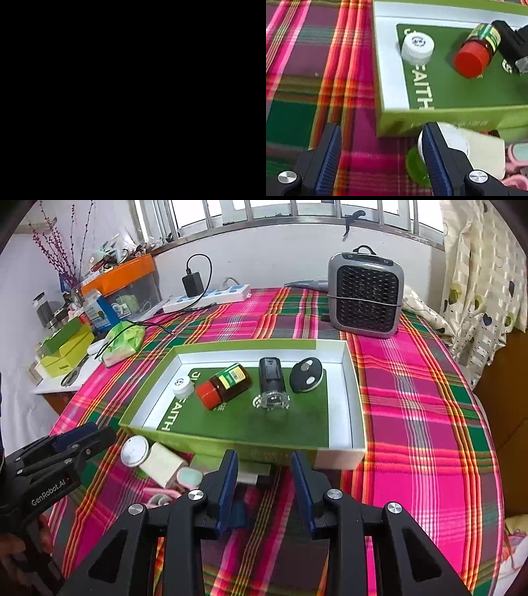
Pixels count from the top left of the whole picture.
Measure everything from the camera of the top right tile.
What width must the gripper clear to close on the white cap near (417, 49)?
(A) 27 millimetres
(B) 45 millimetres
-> (A) 27 millimetres
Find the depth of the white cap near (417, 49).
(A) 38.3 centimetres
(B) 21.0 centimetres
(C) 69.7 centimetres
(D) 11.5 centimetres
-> (B) 21.0 centimetres
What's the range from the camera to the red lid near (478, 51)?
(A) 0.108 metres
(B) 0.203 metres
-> (B) 0.203 metres
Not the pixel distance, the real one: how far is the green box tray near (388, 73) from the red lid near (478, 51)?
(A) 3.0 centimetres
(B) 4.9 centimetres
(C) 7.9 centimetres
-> (C) 7.9 centimetres
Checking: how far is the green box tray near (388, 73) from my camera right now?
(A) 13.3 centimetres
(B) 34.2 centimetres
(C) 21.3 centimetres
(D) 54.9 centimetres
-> (C) 21.3 centimetres
